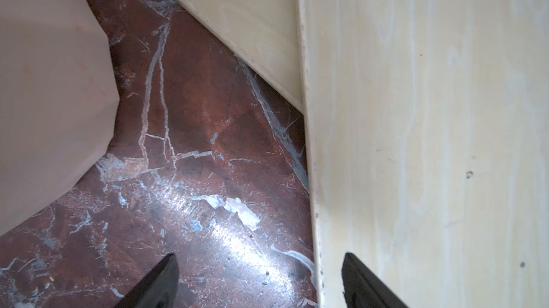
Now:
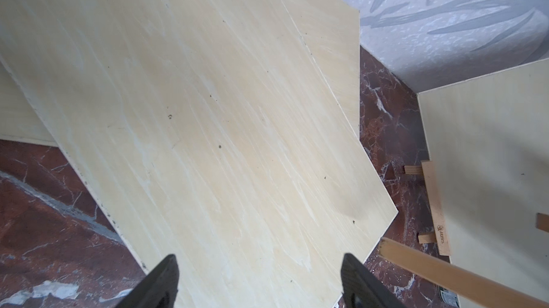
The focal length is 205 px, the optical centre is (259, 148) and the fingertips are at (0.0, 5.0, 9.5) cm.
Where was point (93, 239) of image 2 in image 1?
[289, 179]
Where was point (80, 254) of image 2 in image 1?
[272, 188]
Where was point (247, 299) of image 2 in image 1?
out of view
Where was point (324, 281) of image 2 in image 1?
out of view
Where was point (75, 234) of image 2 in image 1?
[276, 164]
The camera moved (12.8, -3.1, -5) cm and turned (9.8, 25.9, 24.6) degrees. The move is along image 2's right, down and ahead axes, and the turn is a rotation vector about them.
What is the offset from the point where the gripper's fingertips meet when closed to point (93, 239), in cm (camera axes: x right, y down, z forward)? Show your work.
In image 1: (289, 179)
Lens distortion: small
Corrected for the turn = (289, 179) rotated by (-9.8, -25.9, -24.6) degrees = (215, 221)
Shift in x = 215 − 93 = 122 px
Pixels from centre = 215 − 259 = -44 px
Depth = (focal length × move right − pixels from centre × move ahead) / shift = (205 × 12.8 − (-44) × (-5)) / 122 = (2624 − 220) / 122 = 2404 / 122 = 19.7 cm
Right of the camera ≈ -16.0 cm
Down from the camera ≈ 8.2 cm
From the fingertips = (right, down, depth) − fingertips = (-16.0, 8.2, 19.7) − (0.0, 5.0, 9.5) = (-16.0, 3.2, 10.2) cm
Between the fingers? no
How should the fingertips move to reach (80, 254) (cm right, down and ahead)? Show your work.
In image 1: (272, 188)
Lens distortion: small
Corrected for the turn = (272, 188) rotated by (-9.8, -25.9, -24.6) degrees = (203, 240)
Shift in x = 203 − 80 = 123 px
Pixels from centre = 203 − 259 = -56 px
Depth = (focal length × move right − pixels from centre × move ahead) / shift = (205 × 12.8 − (-56) × (-5)) / 123 = (2624 − 280) / 123 = 2344 / 123 = 19.1 cm
Right of the camera ≈ -16.7 cm
Down from the camera ≈ 9.2 cm
From the fingertips = (right, down, depth) − fingertips = (-16.7, 9.2, 19.1) − (0.0, 5.0, 9.5) = (-16.7, 4.2, 9.6) cm
Between the fingers? no
